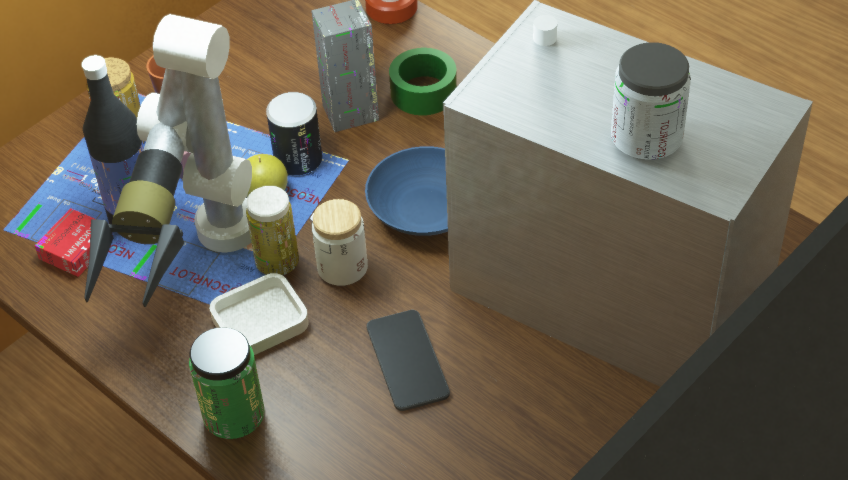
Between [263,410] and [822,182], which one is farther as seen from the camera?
[822,182]

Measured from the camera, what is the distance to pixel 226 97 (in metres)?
2.386

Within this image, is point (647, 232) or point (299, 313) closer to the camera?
point (647, 232)

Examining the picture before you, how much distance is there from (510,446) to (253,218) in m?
0.469

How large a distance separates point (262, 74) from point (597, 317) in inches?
30.24

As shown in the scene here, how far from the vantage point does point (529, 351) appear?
2026 millimetres

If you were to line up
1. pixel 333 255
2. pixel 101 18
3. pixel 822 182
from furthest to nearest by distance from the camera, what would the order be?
pixel 822 182, pixel 101 18, pixel 333 255

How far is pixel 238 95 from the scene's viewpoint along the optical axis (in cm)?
238.8

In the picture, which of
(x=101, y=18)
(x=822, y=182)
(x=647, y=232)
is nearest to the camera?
(x=647, y=232)

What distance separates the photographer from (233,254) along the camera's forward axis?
85.08 inches

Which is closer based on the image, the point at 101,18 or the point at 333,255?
the point at 333,255

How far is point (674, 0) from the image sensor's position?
11.457ft

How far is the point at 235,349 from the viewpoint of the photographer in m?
1.867

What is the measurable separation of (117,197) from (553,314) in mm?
644

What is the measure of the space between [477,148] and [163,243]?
1.385ft

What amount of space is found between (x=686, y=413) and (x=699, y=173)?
0.398 m

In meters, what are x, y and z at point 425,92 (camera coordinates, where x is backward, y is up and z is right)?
(-2.306, 0.227, 0.002)

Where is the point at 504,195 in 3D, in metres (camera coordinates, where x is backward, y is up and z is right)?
(-1.891, 0.056, 0.102)

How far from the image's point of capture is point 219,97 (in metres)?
1.985

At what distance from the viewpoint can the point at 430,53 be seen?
2.366 metres

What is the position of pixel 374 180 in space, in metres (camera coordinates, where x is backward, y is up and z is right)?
(-2.206, 0.088, -0.073)

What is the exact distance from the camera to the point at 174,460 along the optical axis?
2.689 meters

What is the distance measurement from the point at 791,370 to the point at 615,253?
282 mm
